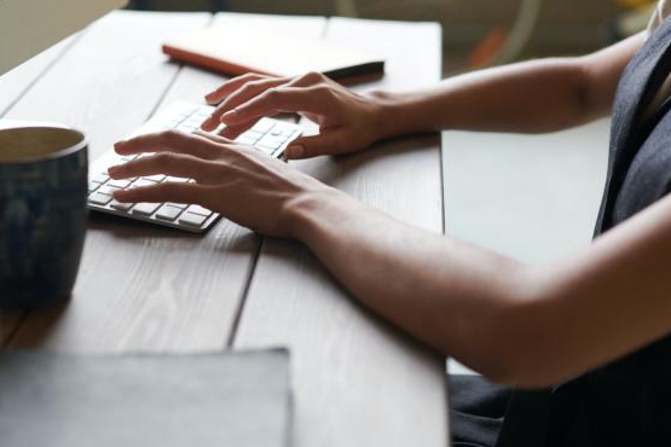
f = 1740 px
Determine whether the white keyboard is positioned at a distance of less than 300 cm from the camera.
A) No B) Yes
Answer: B
Determine whether the notebook at (272,54) is positioned at a distance of less than 80 cm from the camera.
A) Yes B) No
Answer: B
Determine whether the blue patterned mug at (25,212) is positioned at a distance of less than 200 cm from the camera.
A) Yes B) No
Answer: A
Determine whether the spot at pixel (267,309) is positioned at a distance of less than 200 cm from the camera.
A) Yes B) No
Answer: A
Determine whether the spot at pixel (360,114) is positioned at a distance of less than 110 cm from the camera.
A) No B) Yes
Answer: A
Determine whether the spot at pixel (227,122) is positioned at a distance of less than 300 cm from the camera.
A) No B) Yes
Answer: B
